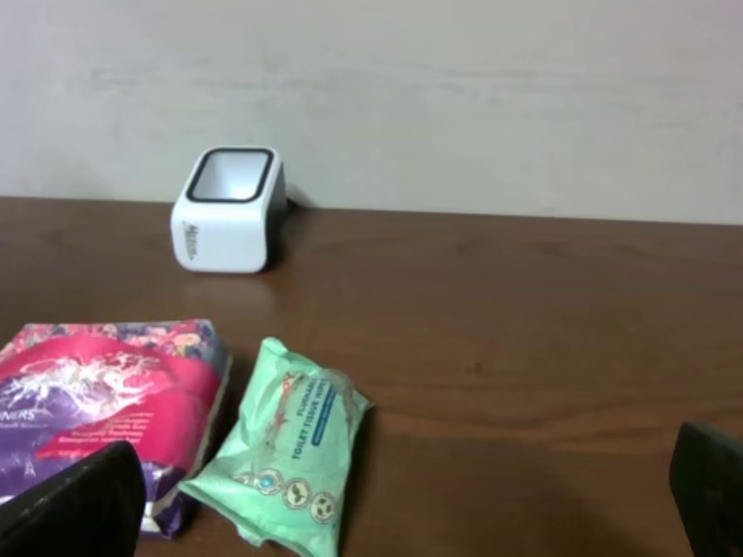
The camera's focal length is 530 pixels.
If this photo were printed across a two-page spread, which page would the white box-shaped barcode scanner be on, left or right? left
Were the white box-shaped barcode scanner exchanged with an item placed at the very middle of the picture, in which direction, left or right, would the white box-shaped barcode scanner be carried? right
